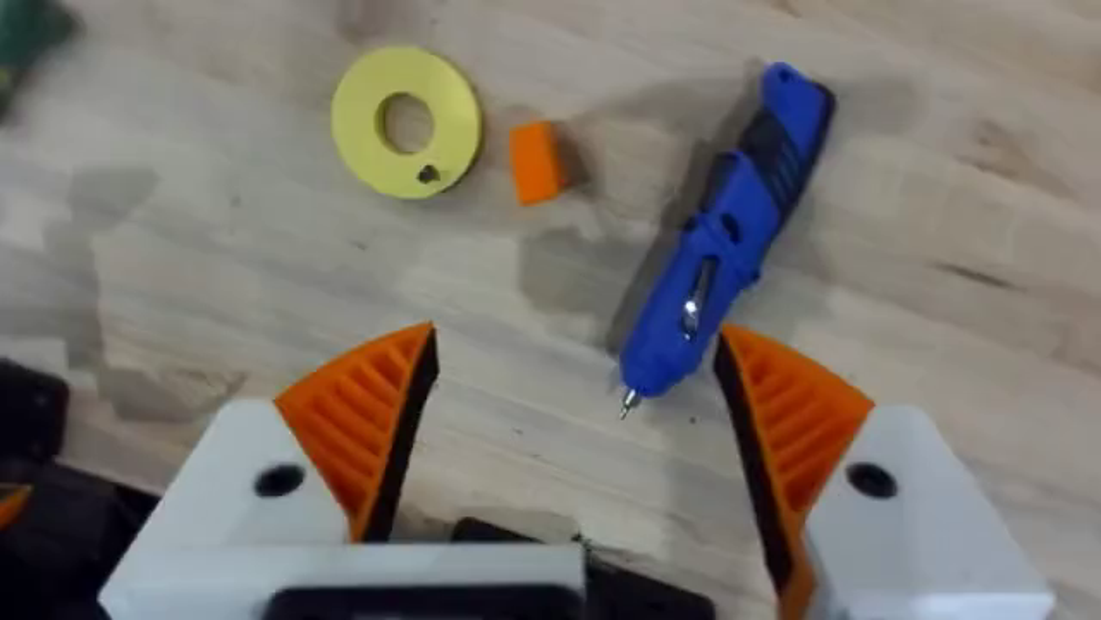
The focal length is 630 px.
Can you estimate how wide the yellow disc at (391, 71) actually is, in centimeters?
Roughly 9 cm.
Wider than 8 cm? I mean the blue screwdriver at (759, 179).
No
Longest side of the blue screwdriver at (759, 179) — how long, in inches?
Roughly 8 in.
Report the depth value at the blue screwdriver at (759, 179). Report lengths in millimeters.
351 mm.
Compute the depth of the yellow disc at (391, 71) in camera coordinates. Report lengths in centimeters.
The yellow disc at (391, 71) sits about 37 cm away.
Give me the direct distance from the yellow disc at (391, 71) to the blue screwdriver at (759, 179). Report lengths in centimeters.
Straight line: 22 cm.
